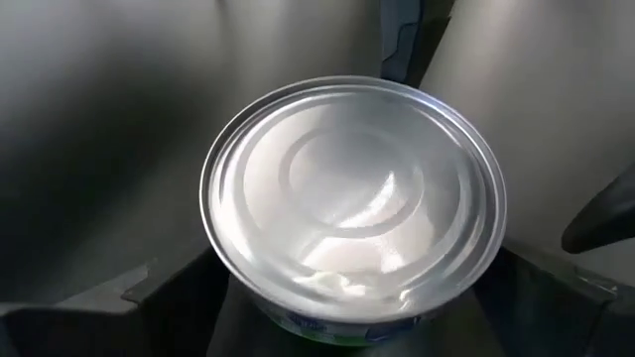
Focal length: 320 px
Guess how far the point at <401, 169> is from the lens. 93 mm.
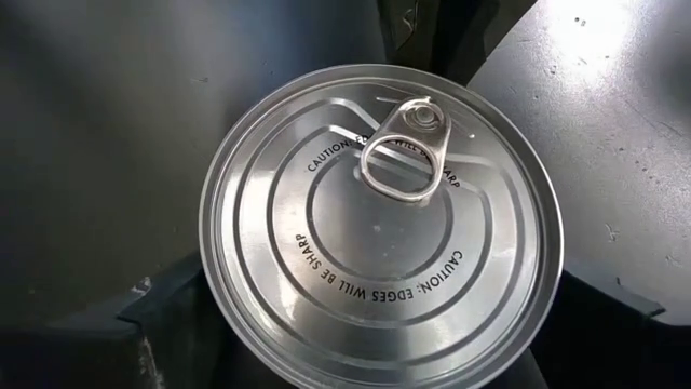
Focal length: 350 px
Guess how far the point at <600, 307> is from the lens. 67 mm.
